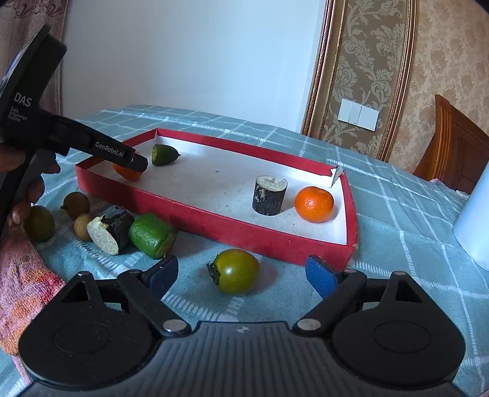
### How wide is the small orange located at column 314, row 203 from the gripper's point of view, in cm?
4.4 centimetres

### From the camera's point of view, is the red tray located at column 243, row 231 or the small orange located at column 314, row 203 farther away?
The small orange

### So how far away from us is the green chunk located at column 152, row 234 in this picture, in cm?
16.1 centimetres

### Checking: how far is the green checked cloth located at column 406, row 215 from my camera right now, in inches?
12.3 inches

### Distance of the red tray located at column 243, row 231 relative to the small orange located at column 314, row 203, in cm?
9.7 centimetres

